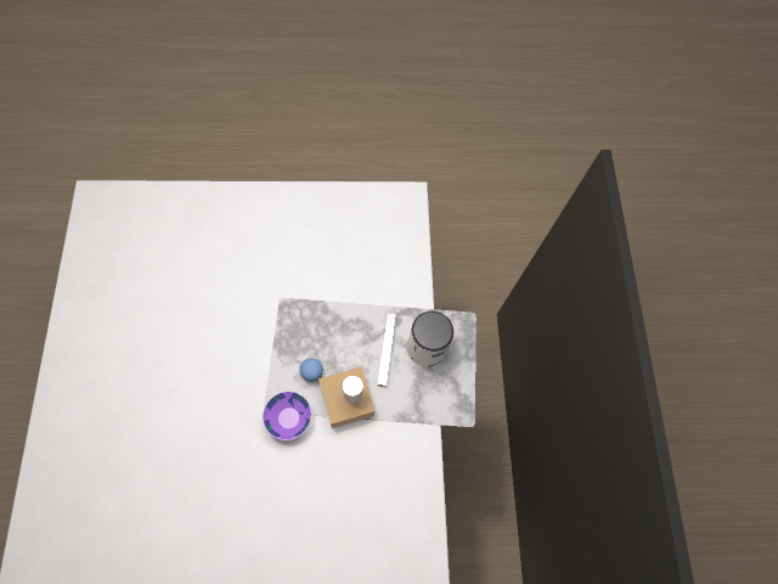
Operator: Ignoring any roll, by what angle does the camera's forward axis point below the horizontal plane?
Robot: 68°
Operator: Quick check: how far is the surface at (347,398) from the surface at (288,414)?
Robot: 129mm
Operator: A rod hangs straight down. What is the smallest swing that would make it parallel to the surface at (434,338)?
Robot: 90°
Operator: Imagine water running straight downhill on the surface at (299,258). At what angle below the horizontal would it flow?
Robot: 0°
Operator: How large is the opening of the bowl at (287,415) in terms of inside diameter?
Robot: 83mm
